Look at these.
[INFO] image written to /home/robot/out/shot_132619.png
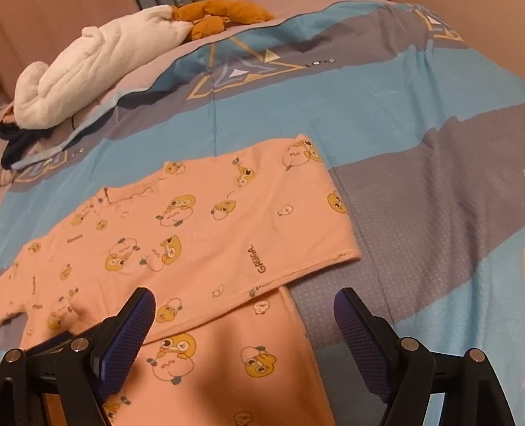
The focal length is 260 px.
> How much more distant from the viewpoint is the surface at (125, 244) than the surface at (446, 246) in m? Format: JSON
{"estimate_m": 0.096}
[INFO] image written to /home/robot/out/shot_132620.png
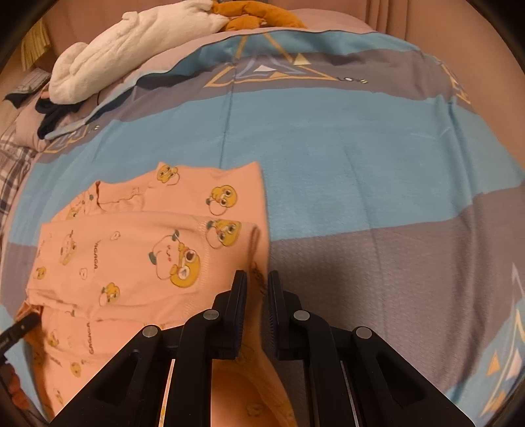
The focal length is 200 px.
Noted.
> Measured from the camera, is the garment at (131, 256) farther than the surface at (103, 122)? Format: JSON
{"estimate": false}
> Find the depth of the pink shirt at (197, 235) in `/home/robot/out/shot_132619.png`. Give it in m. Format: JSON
{"estimate_m": 0.248}
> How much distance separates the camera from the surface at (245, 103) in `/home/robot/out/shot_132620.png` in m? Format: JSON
{"estimate_m": 0.249}
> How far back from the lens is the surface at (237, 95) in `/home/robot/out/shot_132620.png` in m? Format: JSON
{"estimate_m": 0.264}
